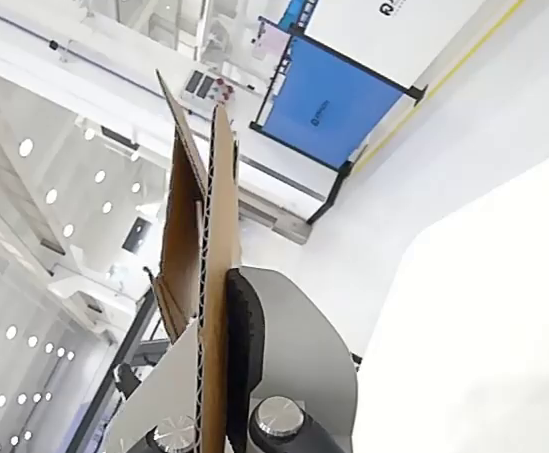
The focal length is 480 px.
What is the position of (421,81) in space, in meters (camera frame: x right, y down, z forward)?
(1.136, -1.142, 4.057)

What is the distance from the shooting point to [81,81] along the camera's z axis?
3373 millimetres

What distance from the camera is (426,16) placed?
3.435 m

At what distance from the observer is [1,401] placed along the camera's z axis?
560.3 centimetres

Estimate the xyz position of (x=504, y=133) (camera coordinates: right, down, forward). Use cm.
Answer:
(106.3, -43.1, 236.6)

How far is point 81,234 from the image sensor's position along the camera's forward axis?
5994 mm

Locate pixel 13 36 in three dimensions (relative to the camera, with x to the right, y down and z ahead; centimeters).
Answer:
(-176.5, -126.0, 325.2)

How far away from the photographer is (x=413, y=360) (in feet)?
2.016

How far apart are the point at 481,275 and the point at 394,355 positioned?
18.1 cm

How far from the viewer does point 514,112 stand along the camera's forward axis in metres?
2.369

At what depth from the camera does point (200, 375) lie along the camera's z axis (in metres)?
0.096

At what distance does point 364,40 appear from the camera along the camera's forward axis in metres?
3.733

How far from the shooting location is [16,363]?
19.070ft
